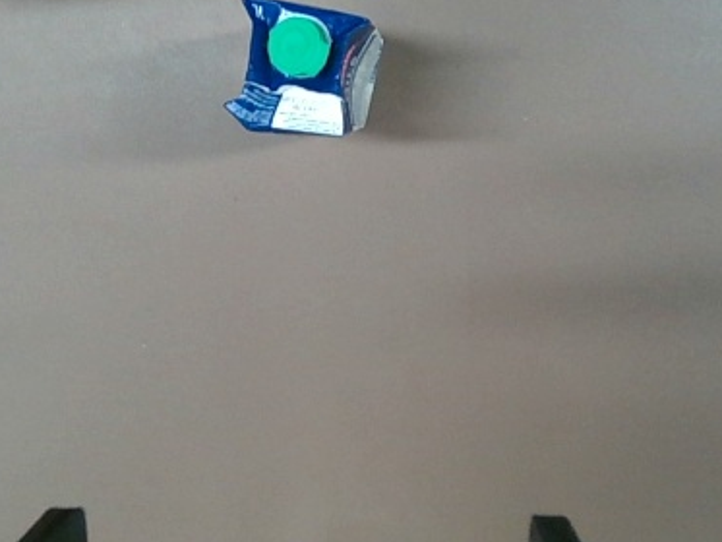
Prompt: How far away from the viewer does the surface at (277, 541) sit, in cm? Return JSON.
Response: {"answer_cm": 69.9}

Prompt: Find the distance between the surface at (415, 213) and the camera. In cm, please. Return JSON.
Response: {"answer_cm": 61.8}

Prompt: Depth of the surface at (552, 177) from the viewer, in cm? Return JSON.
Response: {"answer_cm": 60.6}

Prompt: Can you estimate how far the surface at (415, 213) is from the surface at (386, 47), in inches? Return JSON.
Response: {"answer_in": 5.3}

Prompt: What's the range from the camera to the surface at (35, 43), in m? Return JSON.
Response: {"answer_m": 0.597}

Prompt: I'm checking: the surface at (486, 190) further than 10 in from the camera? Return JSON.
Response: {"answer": true}

